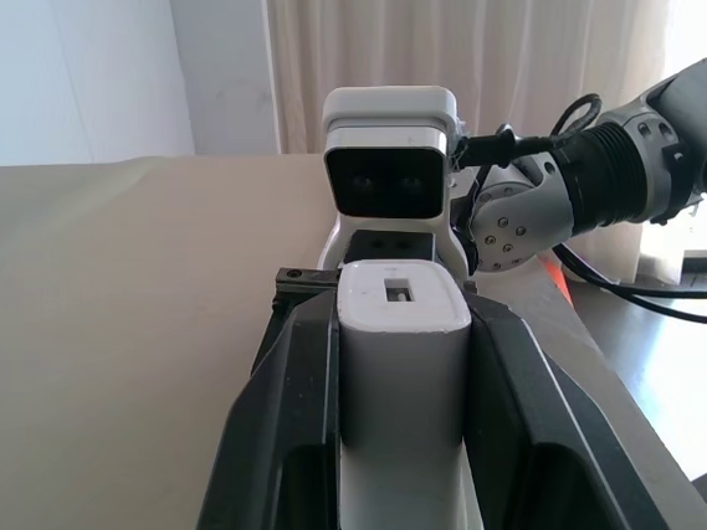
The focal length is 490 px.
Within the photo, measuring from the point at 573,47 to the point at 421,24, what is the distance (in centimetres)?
37.5

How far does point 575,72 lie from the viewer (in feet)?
4.04

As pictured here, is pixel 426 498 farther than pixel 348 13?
No

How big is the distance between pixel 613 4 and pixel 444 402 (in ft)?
4.56

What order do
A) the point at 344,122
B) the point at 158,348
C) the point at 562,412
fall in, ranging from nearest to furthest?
1. the point at 562,412
2. the point at 344,122
3. the point at 158,348

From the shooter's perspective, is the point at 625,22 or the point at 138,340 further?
the point at 625,22

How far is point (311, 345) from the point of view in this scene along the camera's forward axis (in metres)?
0.07

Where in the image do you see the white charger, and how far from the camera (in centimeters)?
(403, 405), 7.9 centimeters

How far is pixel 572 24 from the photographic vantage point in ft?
3.88

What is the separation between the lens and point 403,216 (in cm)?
18.7

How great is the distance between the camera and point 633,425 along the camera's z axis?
0.20m

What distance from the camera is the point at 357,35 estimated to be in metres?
1.26

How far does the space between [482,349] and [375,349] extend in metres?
0.02

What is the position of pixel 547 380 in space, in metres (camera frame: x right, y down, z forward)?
(0.026, 0.016, 0.067)

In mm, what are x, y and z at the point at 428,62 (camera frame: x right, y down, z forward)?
(189, -516, 1255)

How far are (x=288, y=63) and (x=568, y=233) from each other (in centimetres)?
118.9

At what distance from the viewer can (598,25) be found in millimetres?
1185

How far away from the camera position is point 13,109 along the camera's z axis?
0.88m
